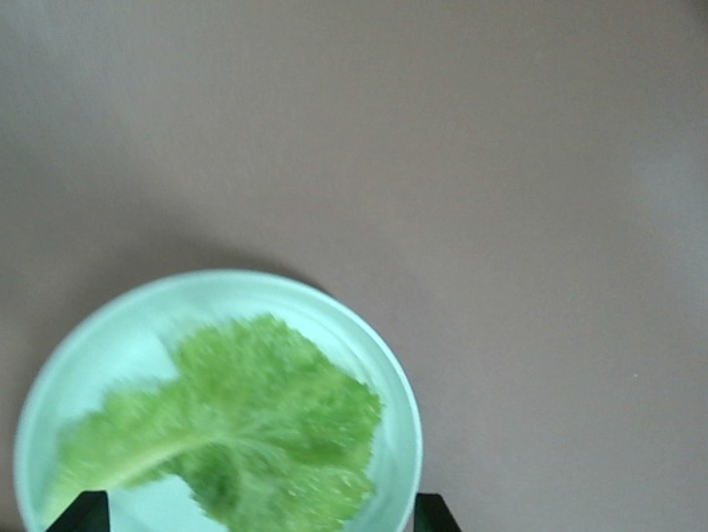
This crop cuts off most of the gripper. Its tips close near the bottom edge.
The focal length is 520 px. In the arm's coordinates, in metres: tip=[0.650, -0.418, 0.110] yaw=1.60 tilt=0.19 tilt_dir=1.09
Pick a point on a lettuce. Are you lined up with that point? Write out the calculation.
Lettuce: pixel (261, 424)
Spot straight below the gripper: (240, 416)
Gap right in the image ≈ 0.010 m
Gap up in the image ≈ -0.004 m
Image right, in the arm's axes = (cos(yaw), sin(yaw)) = (cos(1.60), sin(1.60)) = (-0.029, 1.000)
Image up, in the arm's axes = (-sin(yaw), cos(yaw)) = (-1.000, -0.029)
Move = gap right * image right + gap up * image up = 0.010 * (-0.029, 1.000) + (-0.004) * (-1.000, -0.029) = (0.004, 0.010) m
New position = tip + move = (0.650, -0.418) + (0.004, 0.010) = (0.654, -0.408) m
Length of the move = sqrt(0.004^2 + 0.010^2) = 0.011 m
Lined up (within 0.02 m)? 0.011 < 0.02, so yes
